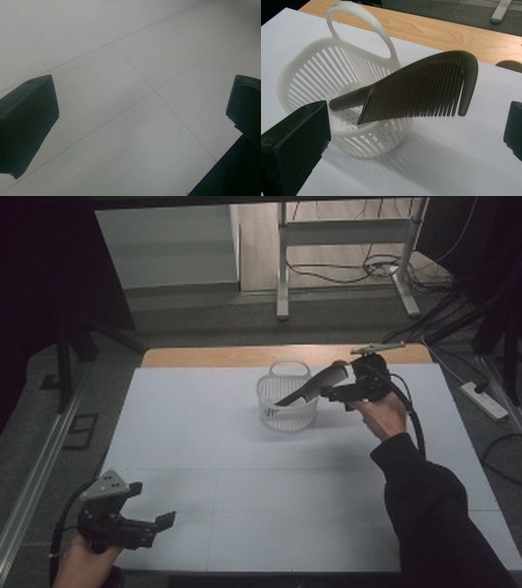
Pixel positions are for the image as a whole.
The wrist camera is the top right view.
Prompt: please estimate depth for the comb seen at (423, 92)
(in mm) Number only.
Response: 112

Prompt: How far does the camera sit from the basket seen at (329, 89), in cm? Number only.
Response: 25.2

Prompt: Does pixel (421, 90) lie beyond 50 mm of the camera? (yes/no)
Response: Yes.

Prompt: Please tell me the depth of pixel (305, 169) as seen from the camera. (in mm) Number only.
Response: 71

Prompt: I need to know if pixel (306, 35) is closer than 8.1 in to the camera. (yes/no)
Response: No.

